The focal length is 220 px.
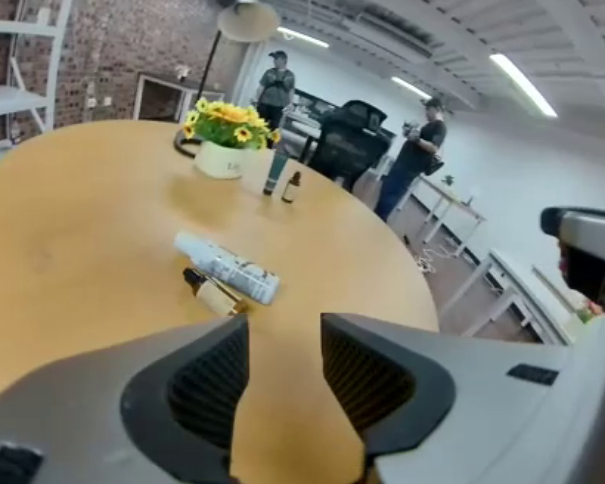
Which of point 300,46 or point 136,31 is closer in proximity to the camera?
point 136,31

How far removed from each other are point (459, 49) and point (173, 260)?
150.57 inches

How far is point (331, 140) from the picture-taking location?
127.5 centimetres

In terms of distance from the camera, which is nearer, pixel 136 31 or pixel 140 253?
pixel 140 253

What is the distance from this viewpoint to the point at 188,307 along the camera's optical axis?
23.1 cm

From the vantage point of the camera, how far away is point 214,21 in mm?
2540

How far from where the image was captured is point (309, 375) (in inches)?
9.20

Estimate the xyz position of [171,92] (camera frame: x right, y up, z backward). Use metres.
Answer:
(-2.075, 2.328, -2.660)

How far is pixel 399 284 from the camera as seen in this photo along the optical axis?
1.518ft

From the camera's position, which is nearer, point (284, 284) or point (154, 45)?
point (284, 284)

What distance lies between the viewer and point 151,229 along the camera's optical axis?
0.284 meters

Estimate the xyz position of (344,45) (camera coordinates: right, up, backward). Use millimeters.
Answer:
(1116, 4573, -3982)

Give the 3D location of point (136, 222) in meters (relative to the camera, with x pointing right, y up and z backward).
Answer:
(-0.244, 0.021, -0.278)

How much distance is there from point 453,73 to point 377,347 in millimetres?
5428

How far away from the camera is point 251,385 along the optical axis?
0.200 metres

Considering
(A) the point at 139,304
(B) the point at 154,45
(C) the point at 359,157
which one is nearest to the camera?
(A) the point at 139,304

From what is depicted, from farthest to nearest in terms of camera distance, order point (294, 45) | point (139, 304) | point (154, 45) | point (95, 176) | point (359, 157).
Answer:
point (294, 45)
point (154, 45)
point (359, 157)
point (95, 176)
point (139, 304)

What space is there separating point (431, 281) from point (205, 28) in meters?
5.033

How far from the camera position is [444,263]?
2.934m

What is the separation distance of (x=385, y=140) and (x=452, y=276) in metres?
2.276

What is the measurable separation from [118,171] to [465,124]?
19.481 ft

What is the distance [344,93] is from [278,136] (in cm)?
540.7

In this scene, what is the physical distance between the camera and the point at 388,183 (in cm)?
243.1
